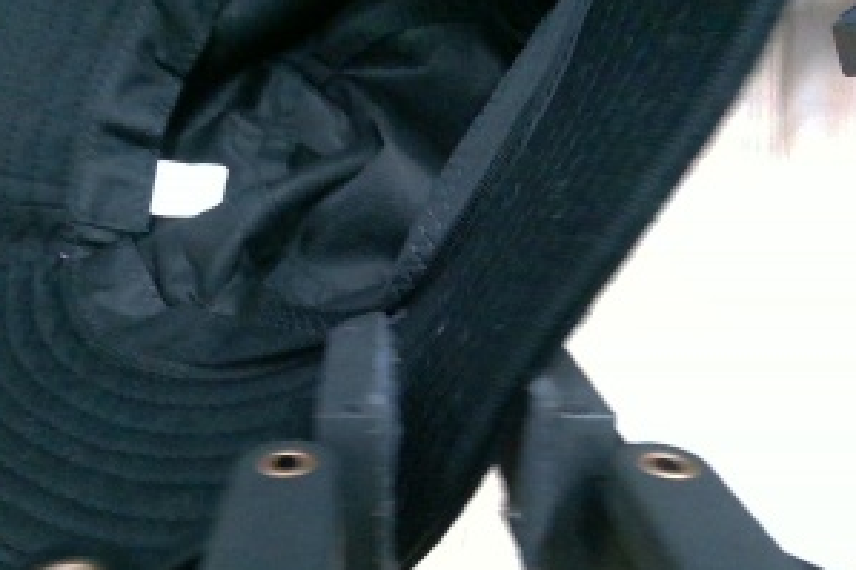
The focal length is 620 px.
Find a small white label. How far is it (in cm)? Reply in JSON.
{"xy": [193, 184], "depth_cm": 24.1}
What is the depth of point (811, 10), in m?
0.255
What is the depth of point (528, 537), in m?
0.082
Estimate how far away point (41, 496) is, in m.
0.160
